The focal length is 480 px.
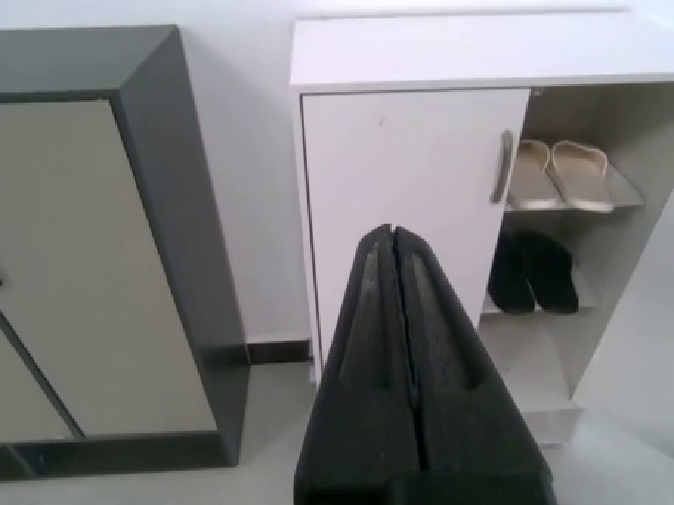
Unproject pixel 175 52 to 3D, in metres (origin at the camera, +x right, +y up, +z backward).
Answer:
(-0.219, 0.270, -0.685)

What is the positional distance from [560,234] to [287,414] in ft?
2.194

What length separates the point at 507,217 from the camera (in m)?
0.926

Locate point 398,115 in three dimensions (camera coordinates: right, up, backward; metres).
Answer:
(0.063, 0.140, -0.513)

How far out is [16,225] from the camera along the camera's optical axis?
0.586 meters

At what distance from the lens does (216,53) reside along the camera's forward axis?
734 millimetres

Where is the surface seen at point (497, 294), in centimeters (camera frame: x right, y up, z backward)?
(26.5, -7.0, -81.5)

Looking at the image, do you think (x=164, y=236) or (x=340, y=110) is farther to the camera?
(x=164, y=236)

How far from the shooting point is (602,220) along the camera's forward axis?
30.95 inches

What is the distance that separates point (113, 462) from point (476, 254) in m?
0.809

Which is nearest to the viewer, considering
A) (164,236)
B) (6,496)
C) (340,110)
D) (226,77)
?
(340,110)

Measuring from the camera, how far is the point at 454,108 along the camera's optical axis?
512 mm

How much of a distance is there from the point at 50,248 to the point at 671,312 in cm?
82.4

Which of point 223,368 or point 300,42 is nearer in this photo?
point 300,42

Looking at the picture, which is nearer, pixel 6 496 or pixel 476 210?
pixel 476 210

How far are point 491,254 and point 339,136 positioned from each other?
263 mm

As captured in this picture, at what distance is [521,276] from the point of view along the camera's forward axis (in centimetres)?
83.3

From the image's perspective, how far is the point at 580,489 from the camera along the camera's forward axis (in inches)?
36.43

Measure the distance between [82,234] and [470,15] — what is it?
59.5 cm

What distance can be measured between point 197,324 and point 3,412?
1.270 feet

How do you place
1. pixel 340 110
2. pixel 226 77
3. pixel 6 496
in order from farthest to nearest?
pixel 6 496 → pixel 226 77 → pixel 340 110

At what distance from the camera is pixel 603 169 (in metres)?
0.713

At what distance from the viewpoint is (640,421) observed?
0.817 meters
